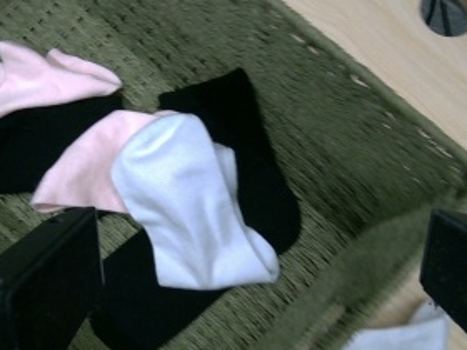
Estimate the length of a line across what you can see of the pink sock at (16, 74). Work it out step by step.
True size ≈ 5.0 cm
Edge pixels: (6, 42), (27, 107)
Apparent size = √((27 - 6)² + (107 - 42)²) = 68 px
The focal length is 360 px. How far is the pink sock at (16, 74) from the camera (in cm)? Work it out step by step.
Depth = focal length · true size / apparent size = 360 · 5.0 / 68 = 26.5 cm
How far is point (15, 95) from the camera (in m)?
0.283
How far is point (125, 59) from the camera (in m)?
0.302
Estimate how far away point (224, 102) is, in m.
0.284
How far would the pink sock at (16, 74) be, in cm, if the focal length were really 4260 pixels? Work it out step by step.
Depth = focal length · true size / apparent size = 4260 · 5.0 / 68 = 313.2 cm
